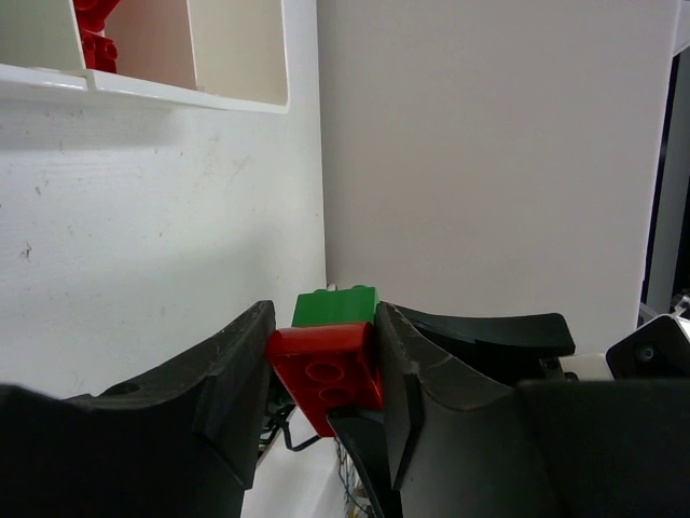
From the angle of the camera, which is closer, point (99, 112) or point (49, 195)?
point (49, 195)

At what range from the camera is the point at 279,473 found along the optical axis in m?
0.568

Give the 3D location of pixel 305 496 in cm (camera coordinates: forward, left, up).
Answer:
(67.8, 6.7, -37.5)

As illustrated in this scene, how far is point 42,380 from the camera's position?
0.233 metres

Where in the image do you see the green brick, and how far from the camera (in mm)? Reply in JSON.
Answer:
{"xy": [335, 307], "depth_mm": 156}

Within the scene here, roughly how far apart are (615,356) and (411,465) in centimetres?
17.1

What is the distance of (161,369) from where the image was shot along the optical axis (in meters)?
0.088

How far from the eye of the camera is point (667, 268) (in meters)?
3.354

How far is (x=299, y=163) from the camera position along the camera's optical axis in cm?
62.1

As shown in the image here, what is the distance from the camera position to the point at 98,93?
0.514 ft

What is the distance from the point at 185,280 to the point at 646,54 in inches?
28.70

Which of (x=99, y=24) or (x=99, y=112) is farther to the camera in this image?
(x=99, y=112)

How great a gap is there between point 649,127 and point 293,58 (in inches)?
21.94

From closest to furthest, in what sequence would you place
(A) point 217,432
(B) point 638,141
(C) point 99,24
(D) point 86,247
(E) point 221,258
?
1. (A) point 217,432
2. (C) point 99,24
3. (D) point 86,247
4. (E) point 221,258
5. (B) point 638,141

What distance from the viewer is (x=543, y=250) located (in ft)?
2.379

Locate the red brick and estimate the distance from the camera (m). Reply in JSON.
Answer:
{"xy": [329, 367], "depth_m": 0.136}

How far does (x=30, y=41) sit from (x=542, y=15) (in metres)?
0.707

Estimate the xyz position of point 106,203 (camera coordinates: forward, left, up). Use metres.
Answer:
(0.273, 0.158, 0.040)

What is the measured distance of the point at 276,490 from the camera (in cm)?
56.1
